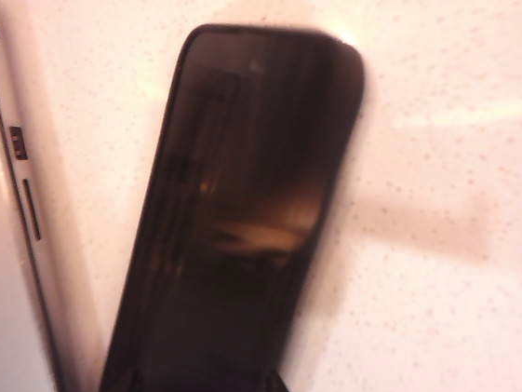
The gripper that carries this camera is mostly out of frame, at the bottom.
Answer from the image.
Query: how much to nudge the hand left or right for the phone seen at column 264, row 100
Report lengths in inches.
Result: 0.5 inches right.
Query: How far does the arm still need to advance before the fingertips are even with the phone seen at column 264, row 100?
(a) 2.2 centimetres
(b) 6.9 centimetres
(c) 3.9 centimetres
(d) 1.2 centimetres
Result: b
